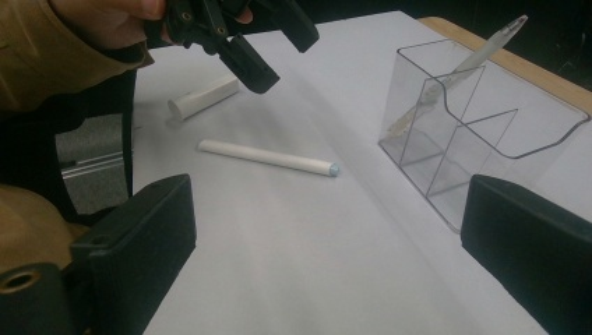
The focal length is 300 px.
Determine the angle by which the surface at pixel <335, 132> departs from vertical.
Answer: 90°
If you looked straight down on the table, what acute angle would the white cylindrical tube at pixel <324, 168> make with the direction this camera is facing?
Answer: 74°
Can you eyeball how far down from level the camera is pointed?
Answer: 45°
